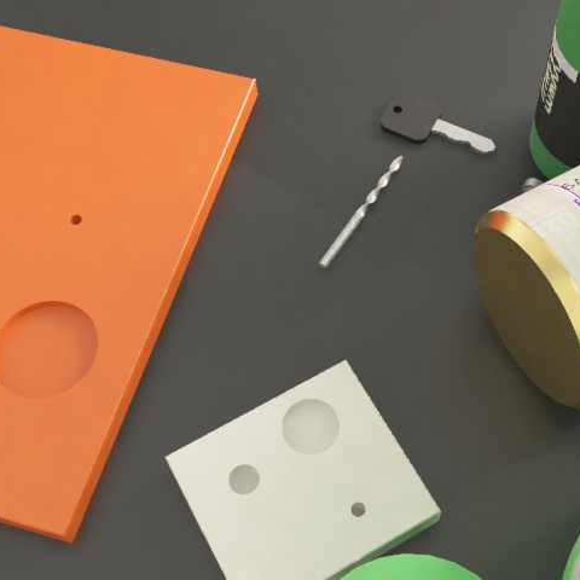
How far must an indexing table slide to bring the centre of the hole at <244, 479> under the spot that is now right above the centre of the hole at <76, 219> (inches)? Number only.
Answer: 5
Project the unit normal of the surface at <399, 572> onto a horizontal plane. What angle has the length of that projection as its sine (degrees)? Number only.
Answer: 49
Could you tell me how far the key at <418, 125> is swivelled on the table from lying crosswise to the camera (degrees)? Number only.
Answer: 29
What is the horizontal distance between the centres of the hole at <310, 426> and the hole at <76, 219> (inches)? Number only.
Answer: 5
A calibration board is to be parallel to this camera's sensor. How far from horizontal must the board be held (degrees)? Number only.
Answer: 28
